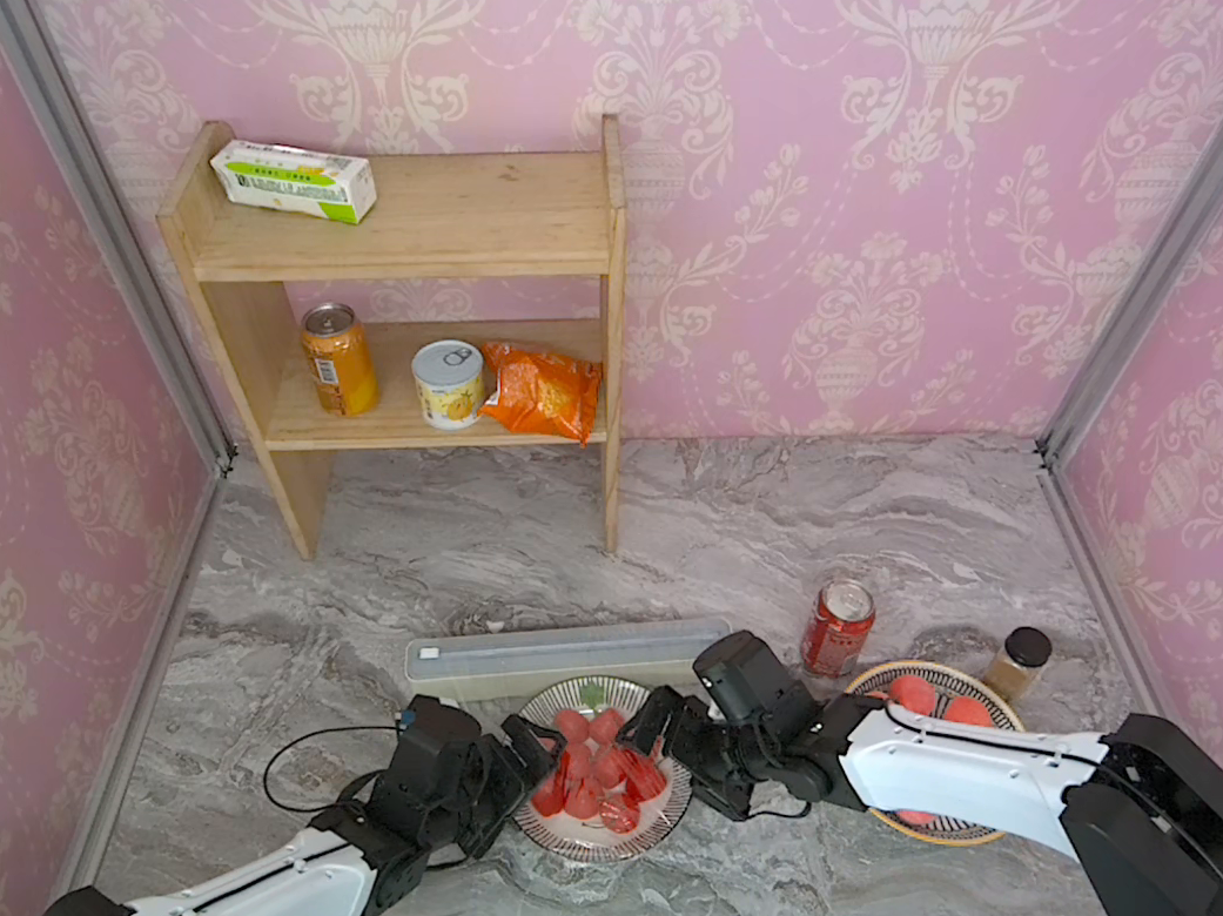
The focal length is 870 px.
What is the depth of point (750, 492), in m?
1.18
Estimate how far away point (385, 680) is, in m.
1.00
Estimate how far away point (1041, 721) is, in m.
0.96
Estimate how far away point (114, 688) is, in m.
1.01
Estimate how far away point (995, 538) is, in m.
1.12
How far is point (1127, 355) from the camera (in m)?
1.11
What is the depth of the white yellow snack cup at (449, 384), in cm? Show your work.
Edges: (449, 337), (449, 432)
Physical size ≈ 10.3 cm
Size in pixels = 432 - 337 = 95 px
Depth = focal length × physical size / size in pixels = 870 × 10.3 / 95 = 94.3 cm
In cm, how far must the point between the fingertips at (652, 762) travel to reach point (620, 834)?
7.8
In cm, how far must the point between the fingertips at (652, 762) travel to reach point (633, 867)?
10.2
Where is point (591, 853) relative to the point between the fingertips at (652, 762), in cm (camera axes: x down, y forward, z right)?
7.5, -4.6, -6.2
